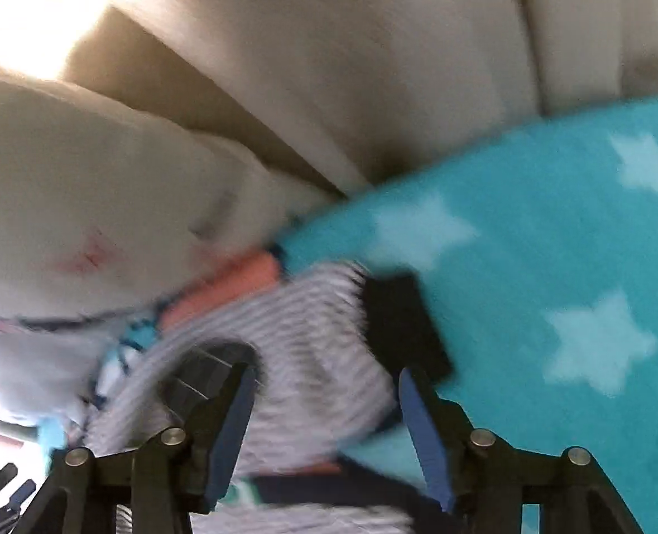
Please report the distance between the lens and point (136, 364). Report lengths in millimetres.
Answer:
227
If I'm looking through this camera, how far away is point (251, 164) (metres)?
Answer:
0.179
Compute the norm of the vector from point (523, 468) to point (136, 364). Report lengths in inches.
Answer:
10.2
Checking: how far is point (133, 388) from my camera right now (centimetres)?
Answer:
21.4
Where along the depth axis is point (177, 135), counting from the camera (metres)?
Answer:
0.136
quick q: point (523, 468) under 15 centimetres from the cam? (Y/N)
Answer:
Y
